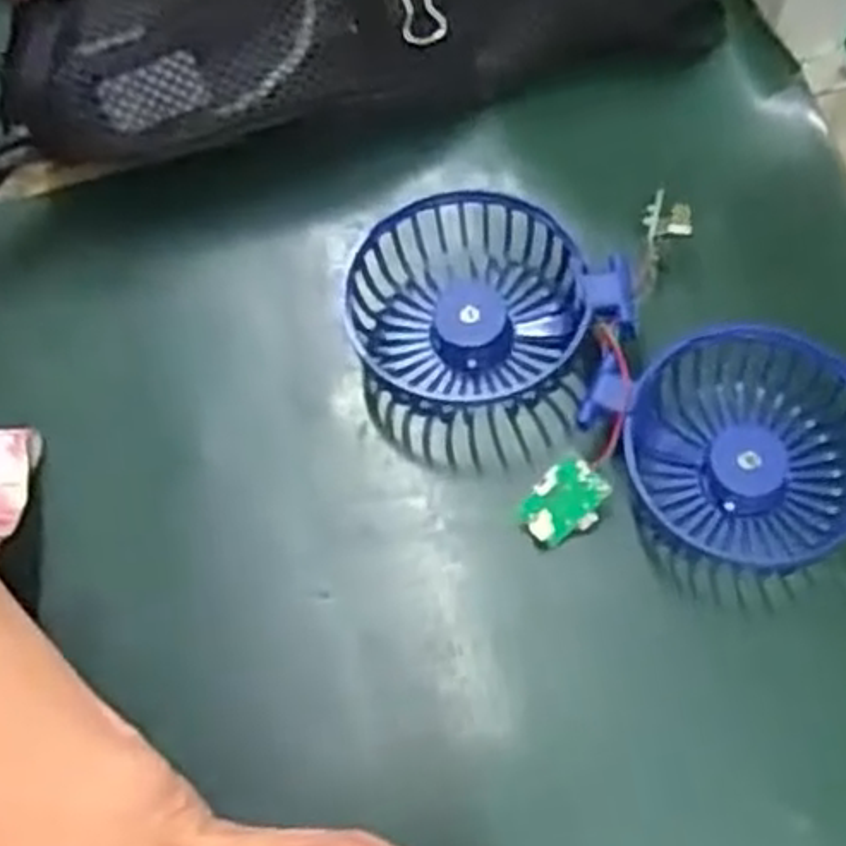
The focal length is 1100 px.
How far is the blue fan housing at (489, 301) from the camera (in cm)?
41.1
